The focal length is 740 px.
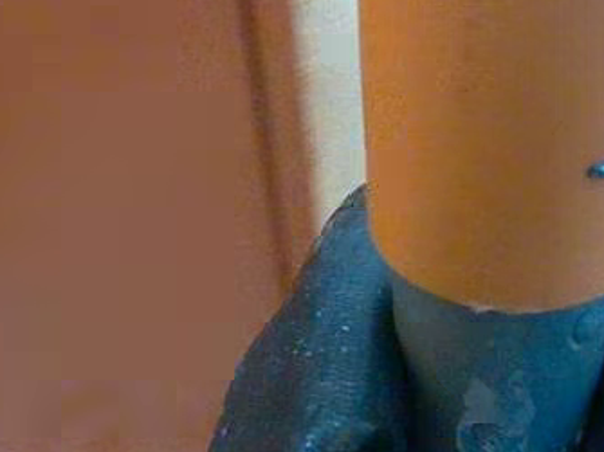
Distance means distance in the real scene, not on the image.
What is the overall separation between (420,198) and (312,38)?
581 millimetres

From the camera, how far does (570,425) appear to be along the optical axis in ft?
0.22

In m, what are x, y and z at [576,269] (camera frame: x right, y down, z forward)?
(0.021, 0.003, 0.055)

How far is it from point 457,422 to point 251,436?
0.063ft

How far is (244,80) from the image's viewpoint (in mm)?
637

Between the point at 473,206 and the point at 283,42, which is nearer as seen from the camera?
the point at 473,206

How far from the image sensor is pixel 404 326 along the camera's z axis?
0.07 meters

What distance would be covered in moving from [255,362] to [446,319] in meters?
0.02

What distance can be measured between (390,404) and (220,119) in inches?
24.01

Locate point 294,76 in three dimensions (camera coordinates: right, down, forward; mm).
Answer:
(-5, -129, 636)

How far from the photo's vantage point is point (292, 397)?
0.06 meters

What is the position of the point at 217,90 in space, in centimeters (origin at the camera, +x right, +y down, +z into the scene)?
(-7.1, -11.6, 64.2)

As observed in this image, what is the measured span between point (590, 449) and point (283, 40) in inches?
22.67

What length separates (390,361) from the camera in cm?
6.6

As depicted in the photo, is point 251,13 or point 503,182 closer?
point 503,182

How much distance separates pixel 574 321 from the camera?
5.9 centimetres

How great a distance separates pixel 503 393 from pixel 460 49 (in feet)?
0.10

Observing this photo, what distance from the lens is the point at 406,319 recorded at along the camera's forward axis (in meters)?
0.07

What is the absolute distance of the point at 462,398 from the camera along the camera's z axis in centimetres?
6.5

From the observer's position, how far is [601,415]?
6.7 cm
